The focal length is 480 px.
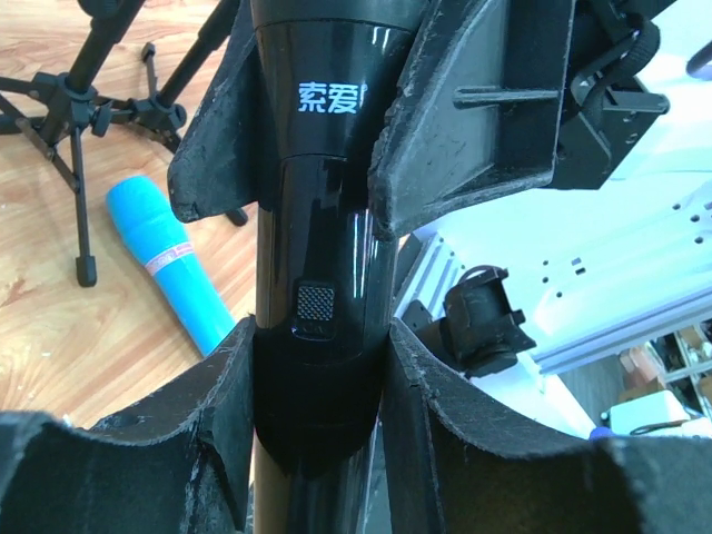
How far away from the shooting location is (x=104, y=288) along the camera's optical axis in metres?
0.33

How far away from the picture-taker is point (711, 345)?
4.50 metres

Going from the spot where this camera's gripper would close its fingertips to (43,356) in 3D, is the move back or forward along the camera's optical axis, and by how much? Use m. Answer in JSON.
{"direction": "forward", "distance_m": 0.131}

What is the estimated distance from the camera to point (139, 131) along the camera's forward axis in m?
0.42

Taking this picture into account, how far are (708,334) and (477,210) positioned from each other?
4.93 metres

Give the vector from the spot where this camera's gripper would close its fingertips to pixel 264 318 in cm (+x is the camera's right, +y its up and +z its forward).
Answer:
(-1.2, 0.6, -2.8)

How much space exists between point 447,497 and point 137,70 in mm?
513

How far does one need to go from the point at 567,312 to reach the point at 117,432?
17.25 inches

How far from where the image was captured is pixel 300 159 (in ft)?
0.35

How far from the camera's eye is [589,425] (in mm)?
882

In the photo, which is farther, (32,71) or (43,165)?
(32,71)

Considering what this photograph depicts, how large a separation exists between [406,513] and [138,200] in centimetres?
31.1

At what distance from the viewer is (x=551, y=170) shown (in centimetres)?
13.5

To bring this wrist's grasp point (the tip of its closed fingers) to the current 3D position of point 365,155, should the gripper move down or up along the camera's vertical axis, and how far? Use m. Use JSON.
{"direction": "up", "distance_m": 0.044}

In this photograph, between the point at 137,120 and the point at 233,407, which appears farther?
the point at 137,120

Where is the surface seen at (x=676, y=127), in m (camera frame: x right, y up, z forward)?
(0.173, 0.076, 0.270)

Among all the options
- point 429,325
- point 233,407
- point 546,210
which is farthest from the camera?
point 546,210

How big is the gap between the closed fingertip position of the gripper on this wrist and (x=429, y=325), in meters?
0.40

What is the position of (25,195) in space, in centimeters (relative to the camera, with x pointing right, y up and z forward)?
(-23.1, 5.0, 31.9)

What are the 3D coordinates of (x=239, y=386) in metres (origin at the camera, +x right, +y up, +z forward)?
(-0.024, -0.025, 0.098)

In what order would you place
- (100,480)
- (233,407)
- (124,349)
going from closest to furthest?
(100,480) < (233,407) < (124,349)

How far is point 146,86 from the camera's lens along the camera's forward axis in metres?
0.46

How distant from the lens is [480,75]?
110 mm

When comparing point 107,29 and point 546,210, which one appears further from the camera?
point 546,210

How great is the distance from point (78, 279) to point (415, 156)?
30.5 cm

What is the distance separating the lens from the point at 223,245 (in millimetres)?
438

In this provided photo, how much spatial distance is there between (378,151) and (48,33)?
1.496ft
